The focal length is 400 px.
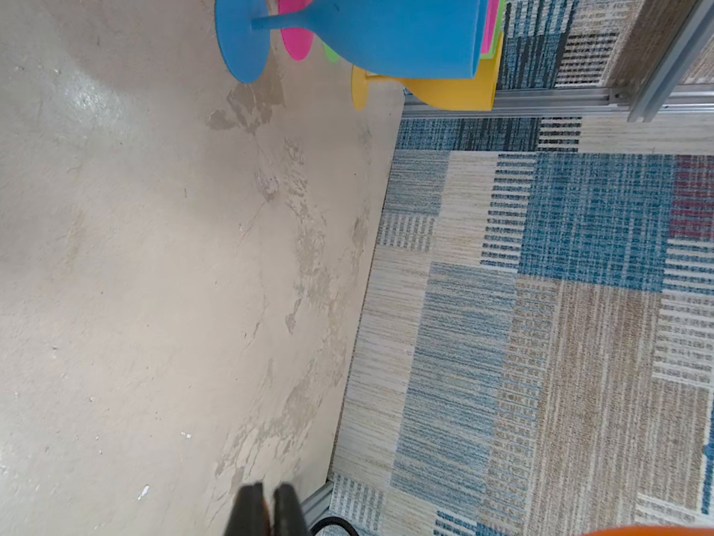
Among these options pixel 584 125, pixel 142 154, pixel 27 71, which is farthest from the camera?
pixel 584 125

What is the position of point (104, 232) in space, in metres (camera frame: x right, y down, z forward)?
(-0.144, -0.020, 0.205)

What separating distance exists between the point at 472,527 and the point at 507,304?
357 millimetres

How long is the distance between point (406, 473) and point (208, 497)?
49.3 cm

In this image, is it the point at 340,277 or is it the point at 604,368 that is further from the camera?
the point at 604,368

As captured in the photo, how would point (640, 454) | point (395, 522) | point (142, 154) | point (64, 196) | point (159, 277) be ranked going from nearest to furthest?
point (64, 196) < point (142, 154) < point (159, 277) < point (640, 454) < point (395, 522)

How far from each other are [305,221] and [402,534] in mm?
583

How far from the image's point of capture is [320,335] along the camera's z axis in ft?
1.92

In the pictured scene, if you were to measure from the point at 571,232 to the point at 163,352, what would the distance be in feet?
2.39

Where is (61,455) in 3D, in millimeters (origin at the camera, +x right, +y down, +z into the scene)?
(-166, 99, 195)

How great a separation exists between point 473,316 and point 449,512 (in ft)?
1.05

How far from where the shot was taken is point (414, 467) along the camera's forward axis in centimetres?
76.6

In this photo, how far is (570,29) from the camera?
27.58 inches

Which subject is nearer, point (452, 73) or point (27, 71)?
point (27, 71)

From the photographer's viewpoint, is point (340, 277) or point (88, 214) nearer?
point (88, 214)

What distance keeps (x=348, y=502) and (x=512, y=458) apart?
11.70 inches

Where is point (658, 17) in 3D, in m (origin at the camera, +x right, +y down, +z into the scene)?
(0.395, -0.317, 0.664)

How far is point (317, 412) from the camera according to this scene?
0.62 m

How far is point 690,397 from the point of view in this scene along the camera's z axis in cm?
70.7

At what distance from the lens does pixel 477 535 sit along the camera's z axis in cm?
72.2

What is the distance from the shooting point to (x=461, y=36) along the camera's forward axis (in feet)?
0.79

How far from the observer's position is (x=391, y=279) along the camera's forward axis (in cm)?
85.2

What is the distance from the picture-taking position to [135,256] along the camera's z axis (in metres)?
0.23
